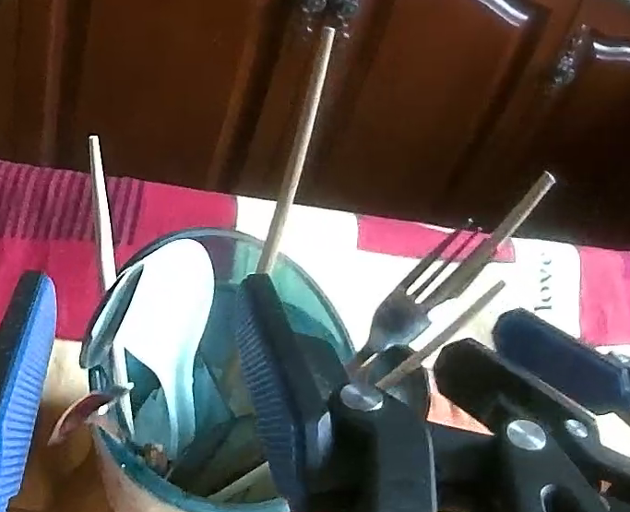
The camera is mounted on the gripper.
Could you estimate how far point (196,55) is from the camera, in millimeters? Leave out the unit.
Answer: 711
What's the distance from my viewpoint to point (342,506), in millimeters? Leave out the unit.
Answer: 77
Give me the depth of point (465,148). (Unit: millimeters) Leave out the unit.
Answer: 919
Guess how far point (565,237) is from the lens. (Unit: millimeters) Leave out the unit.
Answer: 1141
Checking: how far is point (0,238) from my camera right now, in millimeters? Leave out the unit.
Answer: 341
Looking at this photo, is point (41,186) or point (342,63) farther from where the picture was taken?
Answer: point (342,63)
